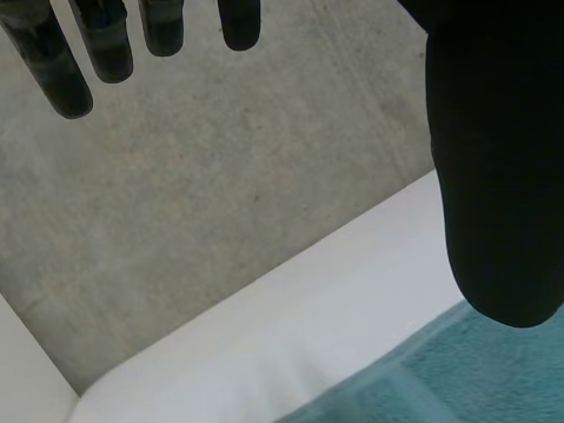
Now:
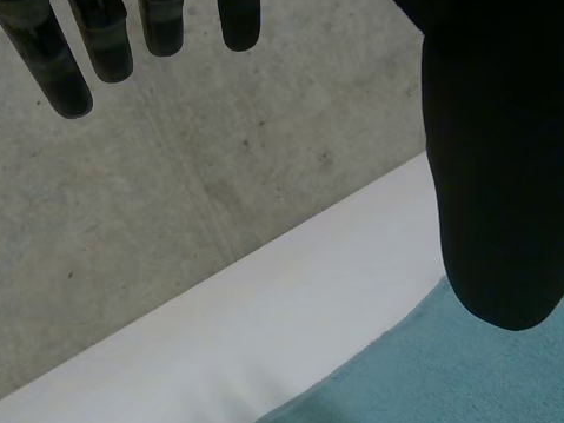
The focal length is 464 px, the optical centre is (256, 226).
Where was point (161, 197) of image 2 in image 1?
[338, 117]
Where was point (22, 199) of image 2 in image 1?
[211, 126]
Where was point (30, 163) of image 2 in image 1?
[216, 90]
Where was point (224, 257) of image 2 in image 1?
[401, 177]
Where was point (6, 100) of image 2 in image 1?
[192, 30]
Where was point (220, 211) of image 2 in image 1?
[397, 129]
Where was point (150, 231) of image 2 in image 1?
[328, 153]
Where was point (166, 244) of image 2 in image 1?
[344, 165]
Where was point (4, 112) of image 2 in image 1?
[191, 42]
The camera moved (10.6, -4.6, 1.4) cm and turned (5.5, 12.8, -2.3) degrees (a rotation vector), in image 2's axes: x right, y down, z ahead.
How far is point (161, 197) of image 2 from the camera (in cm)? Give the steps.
Same point in image 1: (338, 117)
Lens distortion: small
Without the rotation = (338, 117) rotated by (-5.5, -12.8, 2.3) degrees = (236, 166)
Parallax in x = 236 - 161 = 75 px
Pixels from centre = 236 - 256 = -20 px
Depth = (focal length * move right - pixels from centre * move ahead) / parallax = (464 * 10.6 - (-20) * 1.4) / 75 = (4918.4 - (-28)) / 75 = 4946.4 / 75 = 66.0 cm
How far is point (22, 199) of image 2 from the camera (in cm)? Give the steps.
Same point in image 1: (211, 126)
Lens distortion: small
Without the rotation = (211, 126) rotated by (-5.5, -12.8, 2.3) degrees = (107, 164)
Parallax in x = 107 - 22 = 85 px
Pixels from centre = 107 - 256 = -149 px
Depth = (focal length * move right - pixels from centre * move ahead) / parallax = (464 * 10.6 - (-149) * 1.4) / 85 = (4918.4 - (-208.6)) / 85 = 5127 / 85 = 60.3 cm
